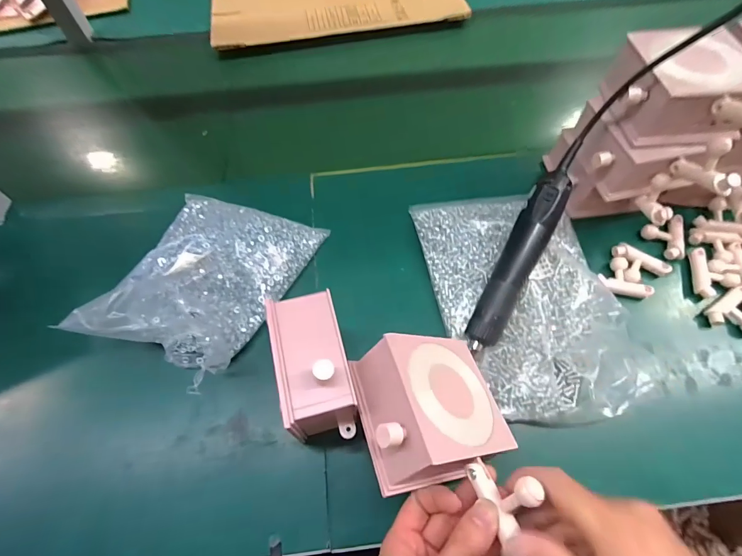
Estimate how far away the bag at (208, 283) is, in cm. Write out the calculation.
Opposite edges: (54, 327), (329, 233)
Physical size ~ 33.2 cm
Size in the image = sqrt((329 - 54)**2 + (327 - 233)**2) = 291 px
Focal length ~ 370 px
Distance = focal length * physical size / size in the image = 370 * 33.2 / 291 = 42.2 cm
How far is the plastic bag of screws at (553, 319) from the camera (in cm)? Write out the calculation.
Opposite edges: (461, 200), (597, 422)
Physical size ~ 29.4 cm
Size in the image = sqrt((597 - 461)**2 + (422 - 200)**2) = 260 px
Distance = focal length * physical size / size in the image = 370 * 29.4 / 260 = 41.8 cm
